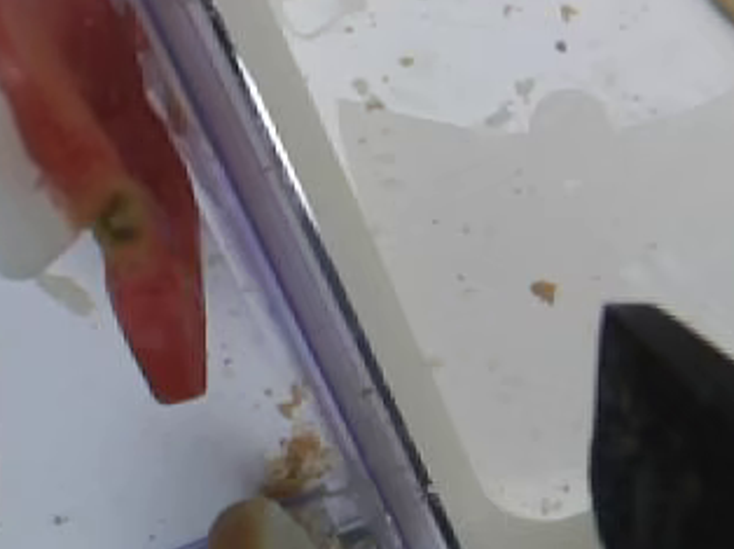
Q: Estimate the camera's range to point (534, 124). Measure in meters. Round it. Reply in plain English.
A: The camera depth at point (534, 124) is 0.25 m.
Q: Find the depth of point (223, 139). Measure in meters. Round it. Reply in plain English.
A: From the lens, point (223, 139) is about 0.24 m away.
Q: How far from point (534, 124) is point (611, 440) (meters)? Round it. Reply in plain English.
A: Going straight from point (611, 440) to point (534, 124) covers 0.14 m.
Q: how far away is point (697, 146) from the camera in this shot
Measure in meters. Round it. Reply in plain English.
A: In camera coordinates, point (697, 146) has a depth of 0.26 m.
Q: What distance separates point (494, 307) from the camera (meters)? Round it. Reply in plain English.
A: In camera coordinates, point (494, 307) has a depth of 0.27 m.
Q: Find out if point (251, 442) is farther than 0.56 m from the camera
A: Nope.
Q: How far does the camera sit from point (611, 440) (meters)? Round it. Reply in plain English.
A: In camera coordinates, point (611, 440) has a depth of 0.12 m.
